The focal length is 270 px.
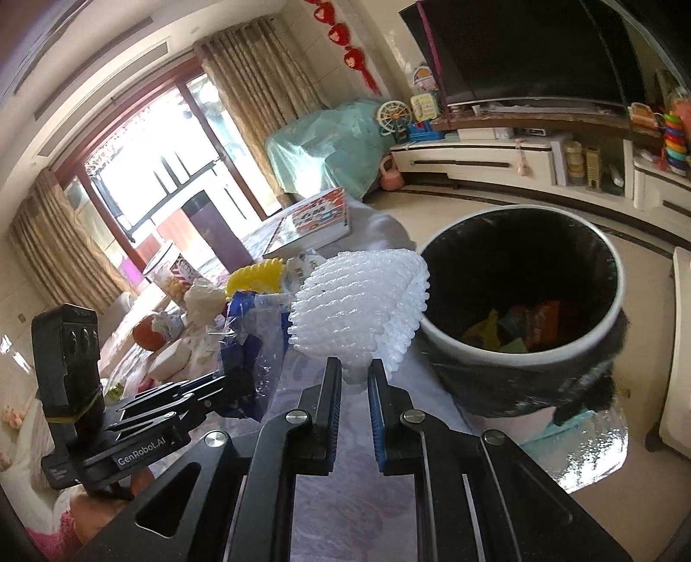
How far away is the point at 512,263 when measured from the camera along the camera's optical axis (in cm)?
27.1

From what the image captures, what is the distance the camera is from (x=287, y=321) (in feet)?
0.60

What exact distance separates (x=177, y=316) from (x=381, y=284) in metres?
0.53

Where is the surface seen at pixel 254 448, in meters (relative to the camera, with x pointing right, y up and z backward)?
(-0.028, -0.044, -0.065)

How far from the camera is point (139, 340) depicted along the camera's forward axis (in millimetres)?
447

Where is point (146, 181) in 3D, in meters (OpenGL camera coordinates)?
(-2.639, 1.487, -2.435)

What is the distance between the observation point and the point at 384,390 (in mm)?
90

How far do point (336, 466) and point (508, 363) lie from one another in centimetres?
13.1

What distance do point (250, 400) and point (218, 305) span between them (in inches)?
10.21

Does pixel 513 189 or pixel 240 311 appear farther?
pixel 513 189

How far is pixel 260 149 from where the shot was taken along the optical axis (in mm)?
2054

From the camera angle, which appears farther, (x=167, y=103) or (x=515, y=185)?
(x=167, y=103)

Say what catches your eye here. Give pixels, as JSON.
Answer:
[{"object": "black-lined white bin", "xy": [613, 298]}, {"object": "white foam fruit net", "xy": [359, 303]}, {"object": "round bin", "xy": [613, 277]}]

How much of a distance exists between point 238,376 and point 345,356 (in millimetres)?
92

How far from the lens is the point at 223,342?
16.9 cm

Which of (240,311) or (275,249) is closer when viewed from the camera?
(240,311)

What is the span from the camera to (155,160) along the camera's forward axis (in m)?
2.36

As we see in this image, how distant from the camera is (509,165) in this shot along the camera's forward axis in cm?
100.1
